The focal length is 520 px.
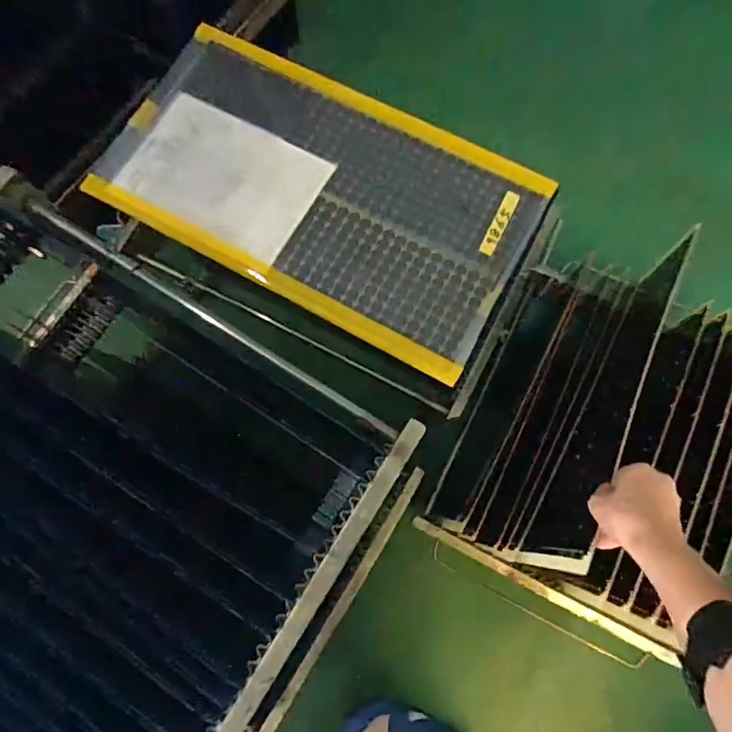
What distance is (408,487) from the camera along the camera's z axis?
0.80 meters

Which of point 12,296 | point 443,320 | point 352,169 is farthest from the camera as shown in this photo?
point 352,169

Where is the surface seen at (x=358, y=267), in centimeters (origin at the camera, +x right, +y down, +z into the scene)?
(-1.2, -14.8, 77.8)

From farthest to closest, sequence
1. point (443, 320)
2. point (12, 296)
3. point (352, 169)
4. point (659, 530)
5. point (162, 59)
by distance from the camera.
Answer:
point (162, 59) → point (352, 169) → point (443, 320) → point (12, 296) → point (659, 530)

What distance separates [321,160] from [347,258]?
0.18 metres

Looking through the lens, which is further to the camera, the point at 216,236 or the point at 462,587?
the point at 462,587

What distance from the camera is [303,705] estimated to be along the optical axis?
1.16 m

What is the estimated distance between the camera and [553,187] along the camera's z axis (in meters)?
0.81

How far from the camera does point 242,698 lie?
0.41 metres

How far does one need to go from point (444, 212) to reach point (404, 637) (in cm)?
84.4

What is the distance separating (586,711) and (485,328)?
751 mm

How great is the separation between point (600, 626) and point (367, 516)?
1.712 ft

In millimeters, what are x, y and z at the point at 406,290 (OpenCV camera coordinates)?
(60, -112, 764)

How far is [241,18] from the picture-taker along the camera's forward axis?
1127 mm

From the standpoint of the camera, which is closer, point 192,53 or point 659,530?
point 659,530

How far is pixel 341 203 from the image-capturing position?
0.82 m

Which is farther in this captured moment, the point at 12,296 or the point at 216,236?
the point at 216,236

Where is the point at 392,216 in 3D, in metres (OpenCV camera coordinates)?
(0.041, -0.236, 0.818)

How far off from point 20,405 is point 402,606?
2.643 feet

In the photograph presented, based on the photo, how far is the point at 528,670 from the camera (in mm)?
996

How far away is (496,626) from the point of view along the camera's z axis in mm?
1025

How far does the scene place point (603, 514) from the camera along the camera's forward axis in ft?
1.60

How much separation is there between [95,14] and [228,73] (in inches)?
10.54
